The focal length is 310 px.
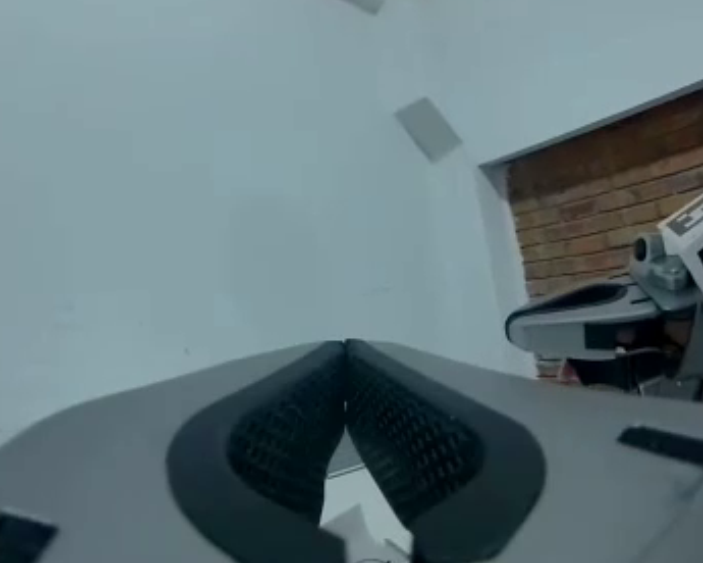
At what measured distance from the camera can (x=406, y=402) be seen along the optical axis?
8.7cm

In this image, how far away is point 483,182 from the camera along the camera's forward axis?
100.8 cm

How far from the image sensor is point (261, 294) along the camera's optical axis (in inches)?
26.59

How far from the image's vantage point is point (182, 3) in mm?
511

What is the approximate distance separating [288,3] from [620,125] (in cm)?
119.5

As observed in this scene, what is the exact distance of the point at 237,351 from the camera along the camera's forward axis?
2.101ft

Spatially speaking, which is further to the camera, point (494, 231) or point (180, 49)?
point (494, 231)

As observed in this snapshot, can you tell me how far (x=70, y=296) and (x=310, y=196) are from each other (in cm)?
56.7

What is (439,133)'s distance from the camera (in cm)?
96.9

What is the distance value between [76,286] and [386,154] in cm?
89.6

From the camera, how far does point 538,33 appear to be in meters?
0.74

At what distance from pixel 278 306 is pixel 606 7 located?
135.6 centimetres

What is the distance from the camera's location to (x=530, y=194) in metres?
1.04

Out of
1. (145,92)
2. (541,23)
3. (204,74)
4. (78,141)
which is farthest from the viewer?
(541,23)

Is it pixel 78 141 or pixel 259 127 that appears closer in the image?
pixel 78 141

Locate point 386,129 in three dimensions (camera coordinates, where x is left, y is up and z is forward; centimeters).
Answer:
(-12.1, 50.7, 94.4)

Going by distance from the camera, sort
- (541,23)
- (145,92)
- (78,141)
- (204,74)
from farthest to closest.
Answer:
1. (541,23)
2. (204,74)
3. (145,92)
4. (78,141)

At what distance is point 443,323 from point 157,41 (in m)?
1.18

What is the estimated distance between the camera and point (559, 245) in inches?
39.03

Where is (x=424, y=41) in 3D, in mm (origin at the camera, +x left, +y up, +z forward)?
(-307, 933, 957)

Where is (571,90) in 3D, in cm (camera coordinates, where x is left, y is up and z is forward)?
(-72.5, 56.3, 73.4)

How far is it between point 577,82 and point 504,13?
16.64 inches

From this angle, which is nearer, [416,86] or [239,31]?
[239,31]
